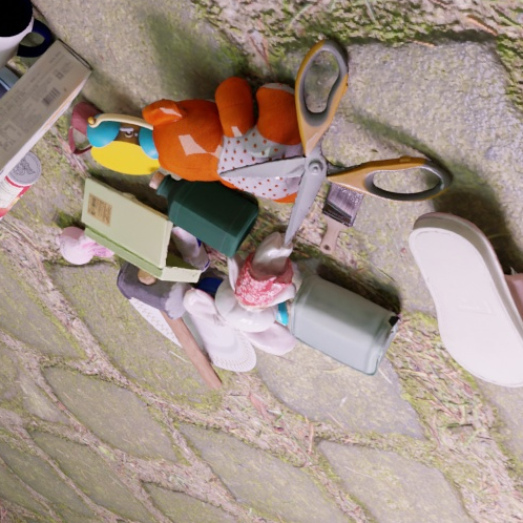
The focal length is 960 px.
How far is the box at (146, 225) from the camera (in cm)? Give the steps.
Opposite edges: (82, 203), (201, 270)
True span parallel to the image plane ≈ 18.1 cm
Span in pixels = √((201 − 82)² + (270 − 203)²) = 137 px
Depth = focal length × true span / span in pixels = 960 × 18.1 / 137 = 126.8 cm
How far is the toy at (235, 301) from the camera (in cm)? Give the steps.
Opposite edges: (275, 231), (275, 355)
True span parallel to the image plane ≈ 15.5 cm
Span in pixels = 355 − 231 = 124 px
Depth = focal length × true span / span in pixels = 960 × 15.5 / 124 = 120.0 cm
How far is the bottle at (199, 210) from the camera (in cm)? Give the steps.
Opposite edges: (153, 177), (251, 230)
True span parallel to the image plane ≈ 13.4 cm
Span in pixels = √((251 − 153)² + (230 − 177)²) = 111 px
Depth = focal length × true span / span in pixels = 960 × 13.4 / 111 = 115.9 cm
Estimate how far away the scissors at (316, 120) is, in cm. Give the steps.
Opposite edges: (314, 44), (439, 193)
True span parallel to the image plane ≈ 18.8 cm
Span in pixels = √((439 − 314)² + (193 − 44)²) = 194 px
Depth = focal length × true span / span in pixels = 960 × 18.8 / 194 = 93.0 cm
